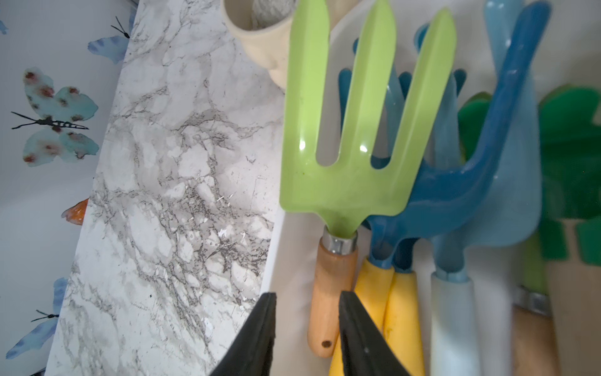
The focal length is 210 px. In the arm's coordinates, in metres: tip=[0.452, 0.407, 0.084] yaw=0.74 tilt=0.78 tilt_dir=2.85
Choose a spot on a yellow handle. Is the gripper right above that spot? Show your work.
Yellow handle: pixel (401, 317)
Where the gripper would land: (345, 276)
Offset right in the picture ≈ 0.038 m
Offset up in the picture ≈ -0.010 m
Picture right, in the arm's axes = (cos(yaw), sin(yaw)) = (cos(0.74), sin(0.74)) = (0.738, 0.674)
Picture up, in the arm's axes = (-sin(yaw), cos(yaw)) = (-0.674, 0.738)
Move = offset right × picture right + offset up × picture up = 0.038 × (0.738, 0.674) + (-0.010) × (-0.674, 0.738) = (0.035, 0.018) m
Target = tip + move = (0.452, 0.407) + (0.035, 0.018) = (0.487, 0.425) m
Distance to move = √(0.035² + 0.018²) = 0.039 m
Lined up (within 0.02 m)? 0.039 ≥ 0.02, so no
